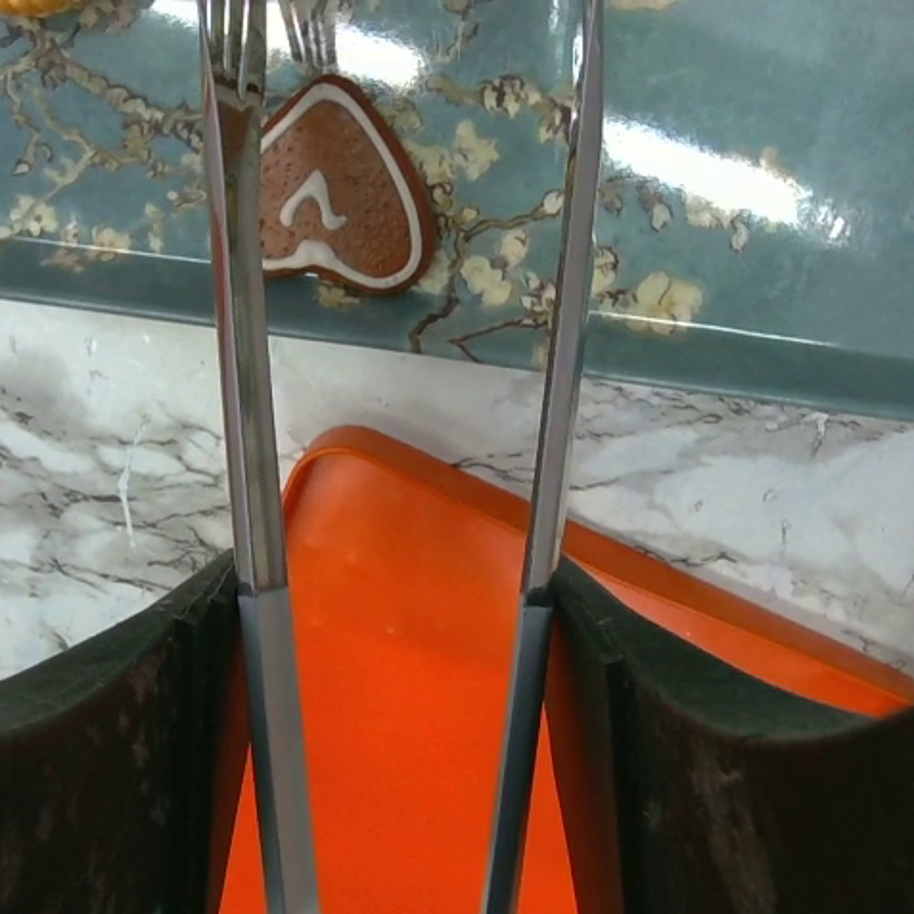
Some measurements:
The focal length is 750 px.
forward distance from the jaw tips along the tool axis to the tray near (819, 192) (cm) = 7.4
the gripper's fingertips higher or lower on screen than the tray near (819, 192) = lower
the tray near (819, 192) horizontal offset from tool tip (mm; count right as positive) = 94
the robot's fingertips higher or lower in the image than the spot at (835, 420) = lower
